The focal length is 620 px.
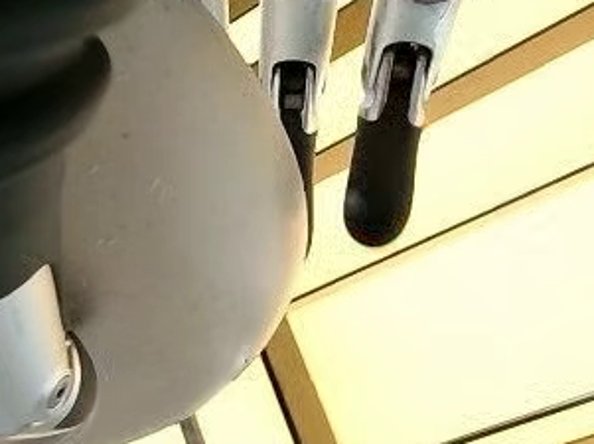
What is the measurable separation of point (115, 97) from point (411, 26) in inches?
3.19

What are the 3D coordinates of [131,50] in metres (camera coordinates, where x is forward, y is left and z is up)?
(0.083, 0.022, 0.023)

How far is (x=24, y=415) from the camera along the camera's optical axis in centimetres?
9.0

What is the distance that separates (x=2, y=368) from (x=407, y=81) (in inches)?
4.28

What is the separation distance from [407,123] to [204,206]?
6.5 centimetres

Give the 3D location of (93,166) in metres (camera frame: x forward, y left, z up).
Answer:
(0.090, 0.030, 0.008)

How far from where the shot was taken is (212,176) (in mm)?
104

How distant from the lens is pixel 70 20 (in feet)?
0.17

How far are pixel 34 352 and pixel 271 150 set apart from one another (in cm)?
5.4

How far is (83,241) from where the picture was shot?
99 mm

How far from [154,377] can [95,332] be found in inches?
0.86

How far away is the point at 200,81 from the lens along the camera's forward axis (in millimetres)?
94

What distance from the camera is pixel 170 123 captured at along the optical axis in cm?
9.4

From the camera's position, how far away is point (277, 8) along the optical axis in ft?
0.48

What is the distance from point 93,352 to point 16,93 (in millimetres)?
75

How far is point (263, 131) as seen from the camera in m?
0.11

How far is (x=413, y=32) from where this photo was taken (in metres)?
0.14

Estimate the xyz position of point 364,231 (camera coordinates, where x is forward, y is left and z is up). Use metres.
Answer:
(0.154, -0.016, -0.003)
